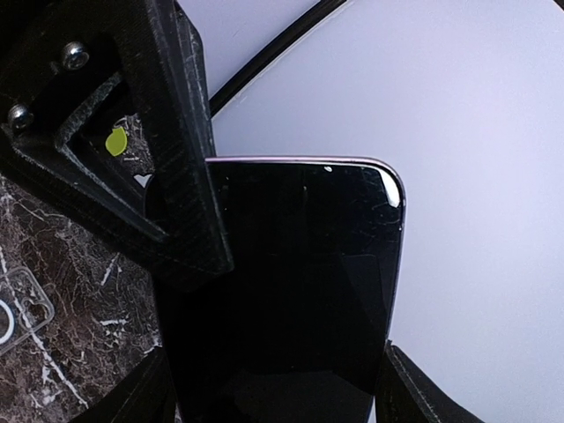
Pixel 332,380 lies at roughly 86 mm from the camera.
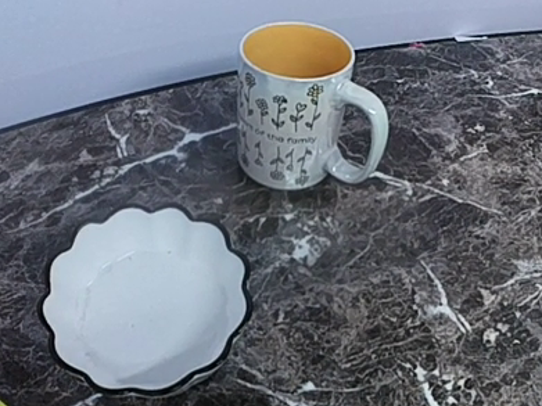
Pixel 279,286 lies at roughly 348 mm from the camera.
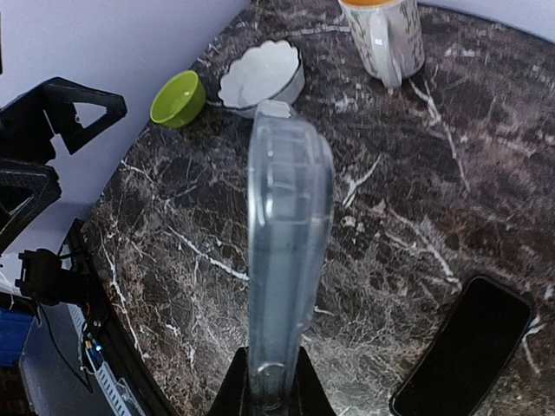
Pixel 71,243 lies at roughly 588 mm from the camera.
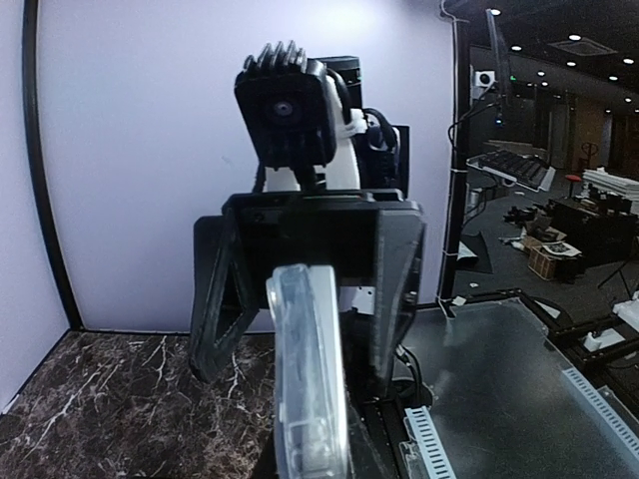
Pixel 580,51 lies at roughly 3494 mm from the camera.
